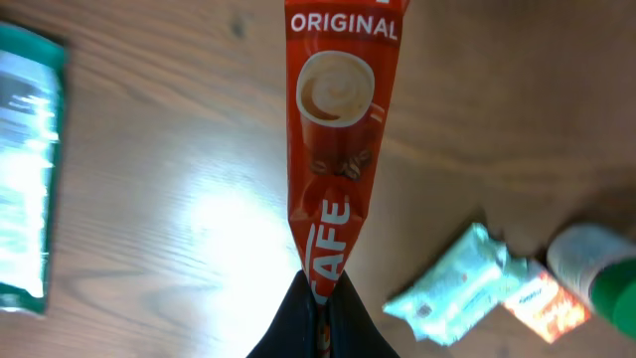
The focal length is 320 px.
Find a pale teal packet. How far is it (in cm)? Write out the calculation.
Position in the image: (475, 276)
Endpoints: (414, 331), (505, 247)
Apparent span = √((505 - 414)² + (331 - 247)²) = 124 px
Actual span ≈ 12.9 cm
Distance from the camera = focal length × actual span / apparent span = 320 × 12.9 / 124 = 33.3 cm
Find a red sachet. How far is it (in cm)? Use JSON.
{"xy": [343, 31], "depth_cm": 6.7}
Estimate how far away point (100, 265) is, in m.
0.349
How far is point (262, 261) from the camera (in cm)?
34.4
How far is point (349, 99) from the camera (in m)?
0.069
